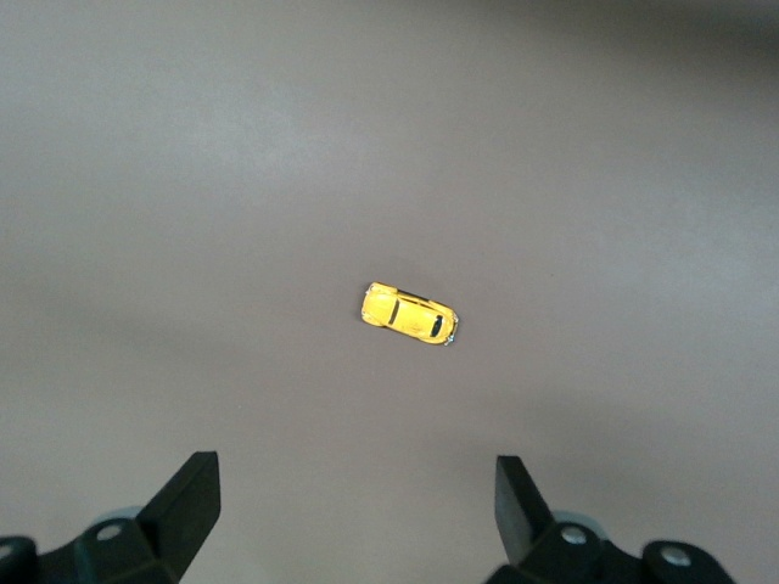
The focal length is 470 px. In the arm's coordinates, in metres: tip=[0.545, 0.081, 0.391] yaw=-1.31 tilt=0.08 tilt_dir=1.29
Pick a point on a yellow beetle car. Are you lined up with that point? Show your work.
Yellow beetle car: pixel (422, 319)
Spot straight below the gripper: (400, 323)
Gap right in the image ≈ 0.024 m
Gap up in the image ≈ 0.004 m
Image right, in the arm's axes = (cos(yaw), sin(yaw)) = (cos(-1.31), sin(-1.31)) = (0.258, -0.966)
Image up, in the arm's axes = (-sin(yaw), cos(yaw)) = (0.966, 0.258)
Move = gap right × image right + gap up × image up = 0.024 × (0.258, -0.966) + 0.004 × (0.966, 0.258) = (0.010, -0.022) m
New position = tip + move = (0.545, 0.081) + (0.010, -0.022) = (0.555, 0.059) m
Distance to move = √(0.010² + (-0.022)²) = 0.024 m
Lined up (within 0.02 m)? 0.024 ≥ 0.02, so no
